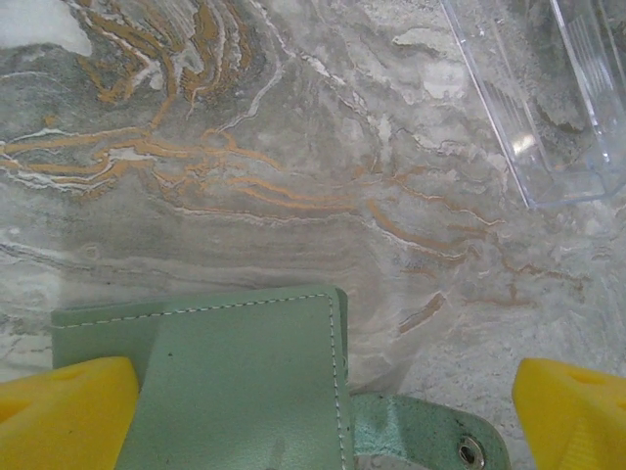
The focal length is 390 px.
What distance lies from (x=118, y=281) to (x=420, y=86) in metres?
0.123

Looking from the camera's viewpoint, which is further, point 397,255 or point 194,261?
point 397,255

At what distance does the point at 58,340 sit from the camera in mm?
93

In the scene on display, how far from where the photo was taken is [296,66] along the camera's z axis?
0.404 ft

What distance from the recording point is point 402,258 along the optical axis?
0.144m

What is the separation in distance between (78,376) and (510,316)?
16.5 cm

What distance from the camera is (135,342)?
96 millimetres

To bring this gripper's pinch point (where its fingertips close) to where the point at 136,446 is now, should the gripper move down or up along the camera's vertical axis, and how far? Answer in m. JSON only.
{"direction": "down", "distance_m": 0.017}

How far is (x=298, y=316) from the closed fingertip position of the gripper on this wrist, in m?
0.024

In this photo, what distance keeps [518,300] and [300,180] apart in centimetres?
11.9

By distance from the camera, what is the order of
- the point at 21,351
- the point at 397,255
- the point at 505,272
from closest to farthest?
the point at 21,351 < the point at 397,255 < the point at 505,272

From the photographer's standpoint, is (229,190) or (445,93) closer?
(229,190)

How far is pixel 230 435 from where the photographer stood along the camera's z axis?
10.1 centimetres

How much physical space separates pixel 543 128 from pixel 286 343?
0.156 meters

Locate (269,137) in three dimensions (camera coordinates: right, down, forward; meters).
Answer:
(-0.015, -0.031, 0.120)

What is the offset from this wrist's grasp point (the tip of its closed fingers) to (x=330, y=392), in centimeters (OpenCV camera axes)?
(0.2, 1.1, 2.0)

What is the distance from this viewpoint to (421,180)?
0.483 feet

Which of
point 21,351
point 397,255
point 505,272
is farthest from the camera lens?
point 505,272

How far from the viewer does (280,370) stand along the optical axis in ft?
0.353

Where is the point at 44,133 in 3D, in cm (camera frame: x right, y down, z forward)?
(-6.8, -2.5, 9.4)

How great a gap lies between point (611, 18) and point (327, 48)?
0.174 meters

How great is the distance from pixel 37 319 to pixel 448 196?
0.141m

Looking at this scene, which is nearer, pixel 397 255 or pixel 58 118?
pixel 58 118

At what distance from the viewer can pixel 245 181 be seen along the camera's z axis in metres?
0.117

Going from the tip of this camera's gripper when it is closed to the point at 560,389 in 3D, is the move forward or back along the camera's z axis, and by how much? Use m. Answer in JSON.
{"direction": "back", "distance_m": 0.017}

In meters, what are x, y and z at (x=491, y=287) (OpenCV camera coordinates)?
(0.076, 0.022, 0.166)

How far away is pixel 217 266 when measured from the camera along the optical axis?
0.114m
